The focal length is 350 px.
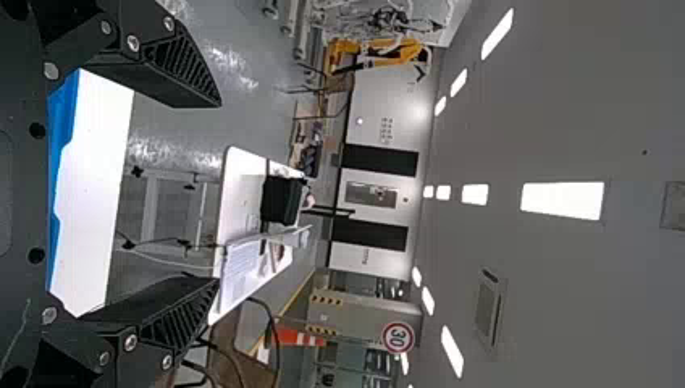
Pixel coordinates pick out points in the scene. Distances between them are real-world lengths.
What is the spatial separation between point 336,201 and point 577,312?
620.8 centimetres

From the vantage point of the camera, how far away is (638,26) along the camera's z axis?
2.229 meters

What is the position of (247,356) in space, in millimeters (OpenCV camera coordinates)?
(-604, 1043, 2208)

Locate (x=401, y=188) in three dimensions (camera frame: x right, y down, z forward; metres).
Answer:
(1.380, -0.094, 8.318)

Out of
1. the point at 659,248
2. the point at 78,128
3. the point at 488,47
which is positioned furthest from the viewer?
the point at 488,47

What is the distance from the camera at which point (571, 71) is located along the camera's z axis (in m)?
2.940

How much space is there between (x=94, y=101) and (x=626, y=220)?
104.11 inches

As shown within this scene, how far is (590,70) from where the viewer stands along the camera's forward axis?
8.768 feet

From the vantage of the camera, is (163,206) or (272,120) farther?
(272,120)

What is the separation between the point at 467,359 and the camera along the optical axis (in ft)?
14.517

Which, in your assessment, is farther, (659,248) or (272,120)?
(272,120)

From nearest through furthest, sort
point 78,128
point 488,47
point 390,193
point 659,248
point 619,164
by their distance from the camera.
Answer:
point 78,128 → point 659,248 → point 619,164 → point 488,47 → point 390,193

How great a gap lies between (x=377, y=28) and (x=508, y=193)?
94.43 inches

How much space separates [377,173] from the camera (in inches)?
326.27

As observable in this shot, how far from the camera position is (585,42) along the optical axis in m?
2.787

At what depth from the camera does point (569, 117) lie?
112.77 inches

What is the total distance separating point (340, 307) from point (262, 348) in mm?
3005

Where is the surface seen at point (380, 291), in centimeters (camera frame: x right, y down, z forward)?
(90.7, 243.1, 853.6)

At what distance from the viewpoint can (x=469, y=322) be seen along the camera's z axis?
14.944 ft

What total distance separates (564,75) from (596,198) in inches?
49.27

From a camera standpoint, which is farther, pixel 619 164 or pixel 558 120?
pixel 558 120

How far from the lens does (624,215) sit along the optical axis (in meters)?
2.122

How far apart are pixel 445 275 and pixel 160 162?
17.083 ft
